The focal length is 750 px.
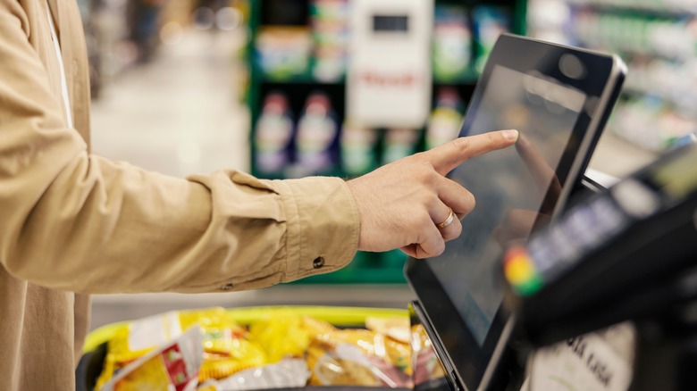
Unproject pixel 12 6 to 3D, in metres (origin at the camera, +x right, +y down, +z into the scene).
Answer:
(-0.40, -0.23, 0.90)

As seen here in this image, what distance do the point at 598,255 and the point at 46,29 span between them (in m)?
0.92

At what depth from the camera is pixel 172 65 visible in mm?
16234

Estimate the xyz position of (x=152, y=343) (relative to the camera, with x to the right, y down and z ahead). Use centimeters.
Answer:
(-38, 29, 147)

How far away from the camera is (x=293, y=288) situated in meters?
4.07

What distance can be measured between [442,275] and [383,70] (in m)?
2.81

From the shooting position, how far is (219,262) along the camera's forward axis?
2.96 feet

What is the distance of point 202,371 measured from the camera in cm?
139

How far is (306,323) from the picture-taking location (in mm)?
1544

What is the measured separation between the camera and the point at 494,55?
1.14 meters

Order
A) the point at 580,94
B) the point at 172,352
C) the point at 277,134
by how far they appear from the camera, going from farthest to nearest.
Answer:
the point at 277,134, the point at 172,352, the point at 580,94

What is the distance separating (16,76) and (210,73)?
14.0 metres

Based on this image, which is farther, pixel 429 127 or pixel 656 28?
pixel 656 28

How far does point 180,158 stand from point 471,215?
21.3ft

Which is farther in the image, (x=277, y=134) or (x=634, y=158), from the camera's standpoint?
(x=634, y=158)

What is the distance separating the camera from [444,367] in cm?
99

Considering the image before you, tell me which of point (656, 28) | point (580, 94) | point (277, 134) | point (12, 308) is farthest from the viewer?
point (656, 28)

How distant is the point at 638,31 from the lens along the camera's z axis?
7.83 metres

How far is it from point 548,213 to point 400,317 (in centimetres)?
91

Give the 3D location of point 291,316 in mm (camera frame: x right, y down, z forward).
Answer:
(-122, 261, 1617)

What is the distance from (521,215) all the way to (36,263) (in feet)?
1.89

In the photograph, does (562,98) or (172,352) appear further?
(172,352)

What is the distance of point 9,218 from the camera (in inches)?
32.9
